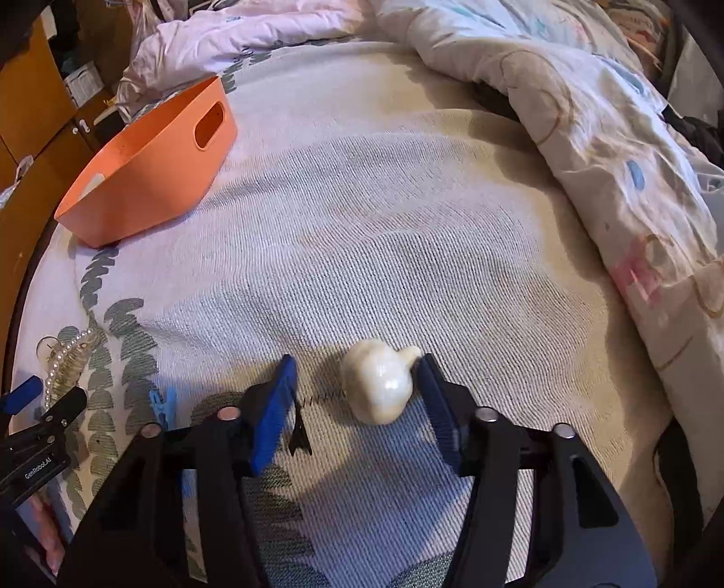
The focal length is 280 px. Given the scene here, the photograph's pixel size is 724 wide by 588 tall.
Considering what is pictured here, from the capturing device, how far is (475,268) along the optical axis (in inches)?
5.09

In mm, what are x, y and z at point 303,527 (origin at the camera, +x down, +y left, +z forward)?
(94, 21, 80)

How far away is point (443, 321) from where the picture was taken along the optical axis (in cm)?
12.3

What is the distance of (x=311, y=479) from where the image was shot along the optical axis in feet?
0.302

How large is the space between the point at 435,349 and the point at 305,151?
0.162 metres

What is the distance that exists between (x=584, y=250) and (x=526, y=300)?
0.067 m

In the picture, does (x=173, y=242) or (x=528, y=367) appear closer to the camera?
(x=528, y=367)

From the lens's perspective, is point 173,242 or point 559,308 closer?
point 559,308

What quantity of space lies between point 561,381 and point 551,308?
0.123ft

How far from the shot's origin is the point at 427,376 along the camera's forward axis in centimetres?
9.2

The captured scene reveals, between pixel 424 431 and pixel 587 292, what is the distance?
11.8 centimetres

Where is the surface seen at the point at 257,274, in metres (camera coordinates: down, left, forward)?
(-0.008, 0.050, 0.133)

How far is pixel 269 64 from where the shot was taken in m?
0.334

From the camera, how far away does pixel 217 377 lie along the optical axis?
0.119 m

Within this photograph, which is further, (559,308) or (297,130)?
(297,130)

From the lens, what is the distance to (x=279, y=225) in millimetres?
160

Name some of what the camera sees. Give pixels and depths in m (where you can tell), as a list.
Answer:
- rumpled quilt [610,135]
- cream shell-shaped clip [378,385]: 0.093 m
- pearl clip [68,357]

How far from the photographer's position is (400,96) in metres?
0.246
